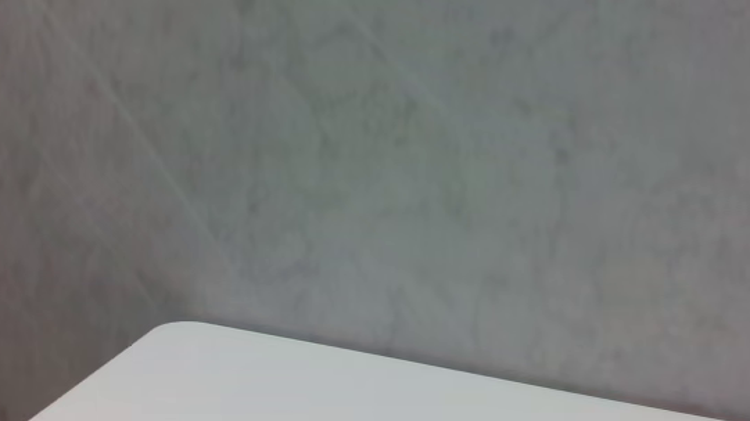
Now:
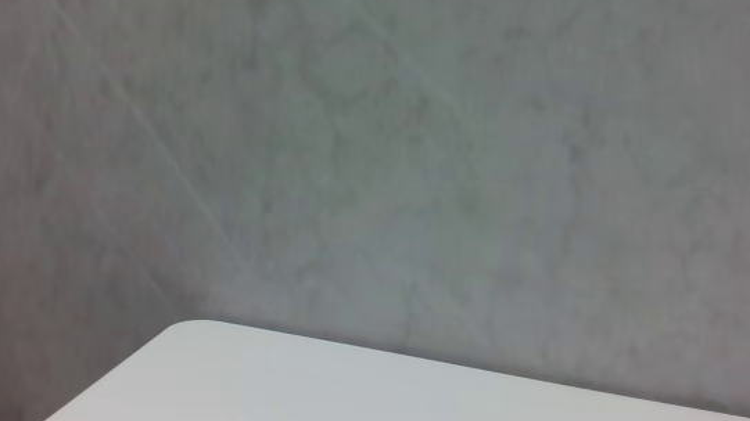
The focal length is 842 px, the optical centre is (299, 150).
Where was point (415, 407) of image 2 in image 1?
[399, 410]
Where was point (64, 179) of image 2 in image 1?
[50, 179]
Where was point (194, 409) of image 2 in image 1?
[178, 411]
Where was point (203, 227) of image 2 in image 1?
[189, 228]
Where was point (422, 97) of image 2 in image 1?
[409, 99]
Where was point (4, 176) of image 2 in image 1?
out of view
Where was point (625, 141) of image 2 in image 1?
[611, 145]
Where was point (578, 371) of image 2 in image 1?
[563, 375]
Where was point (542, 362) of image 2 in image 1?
[527, 365]
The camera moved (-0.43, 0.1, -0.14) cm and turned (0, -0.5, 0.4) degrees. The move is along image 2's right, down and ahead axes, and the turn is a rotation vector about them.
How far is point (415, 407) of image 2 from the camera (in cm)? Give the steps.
Match in image 1: (399, 410)
Lens distortion: small
Without the rotation = (399, 410) rotated by (0, 0.5, -0.4) degrees = (408, 410)
Parallax in x = 408 - 415 = -7 px, too small to triangulate
Depth by eye ≈ 50.3 cm
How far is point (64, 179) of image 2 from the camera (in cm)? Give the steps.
Match in image 1: (50, 179)
Lens distortion: small
Without the rotation = (50, 179) rotated by (0, 0.5, -0.4) degrees = (58, 181)
Parallax in x = 58 - 64 = -6 px, too small to triangulate
Depth by eye ≈ 65.0 cm
